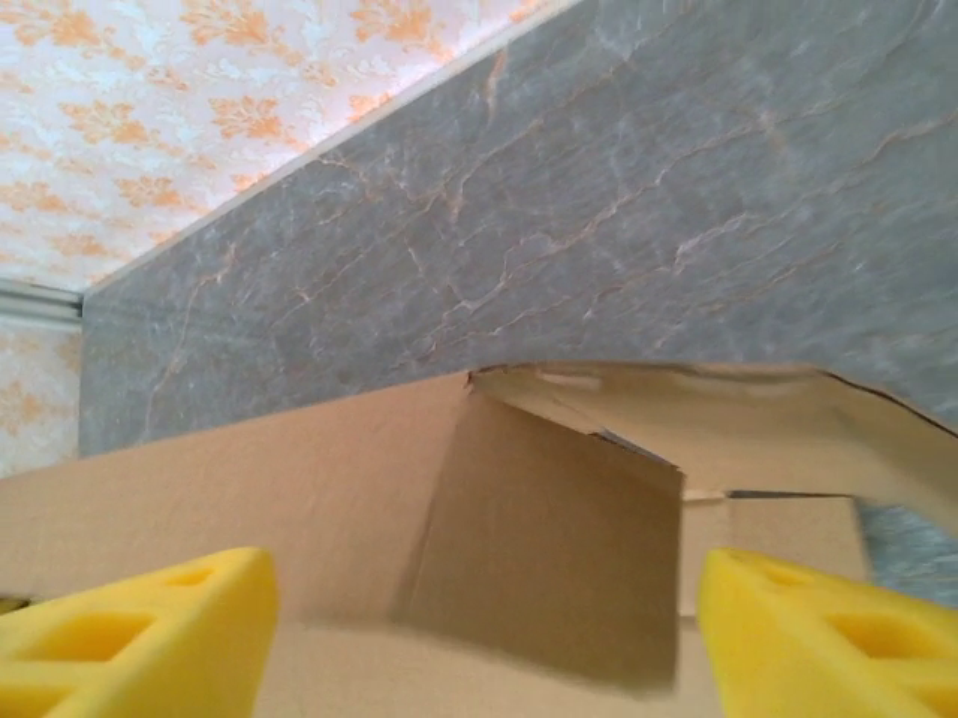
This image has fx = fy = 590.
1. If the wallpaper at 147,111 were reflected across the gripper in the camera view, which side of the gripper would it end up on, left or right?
right
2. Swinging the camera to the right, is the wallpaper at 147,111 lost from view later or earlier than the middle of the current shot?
earlier
